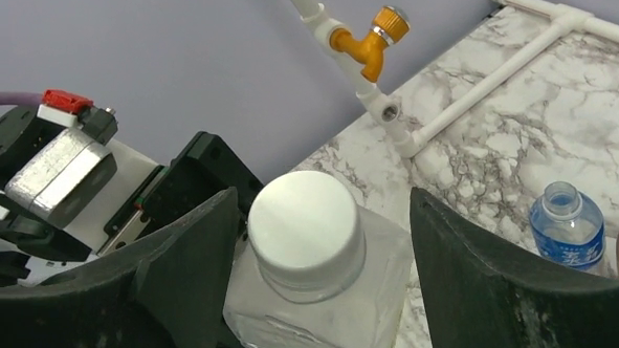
Q1. Should the camera pan right to bring the blue-labelled bottle near 567,220 to the centre of the shot?
A1. Yes

Q2. Reading this image like a line of Arabic text, which would you reach first, the white cap near 306,233 or the blue-labelled bottle near 567,220?
A2. The blue-labelled bottle

Q3. If a lamp at the camera lit two equally pale objects, which would get less light, the white cap near 306,233 or the blue-labelled bottle near 567,220?
A3. The blue-labelled bottle

